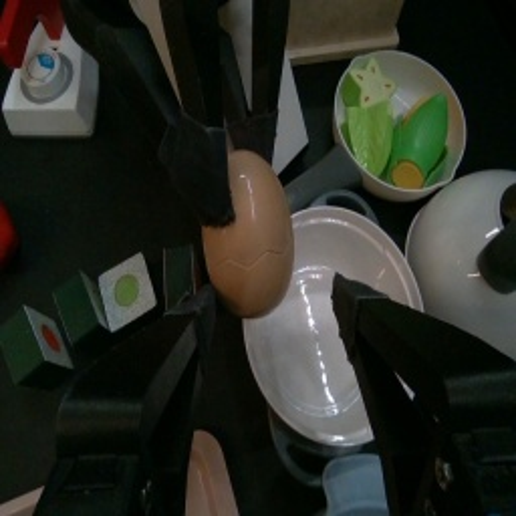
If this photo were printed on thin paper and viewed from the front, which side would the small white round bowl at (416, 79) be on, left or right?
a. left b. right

b.

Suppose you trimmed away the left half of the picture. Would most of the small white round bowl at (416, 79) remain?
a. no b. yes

b.

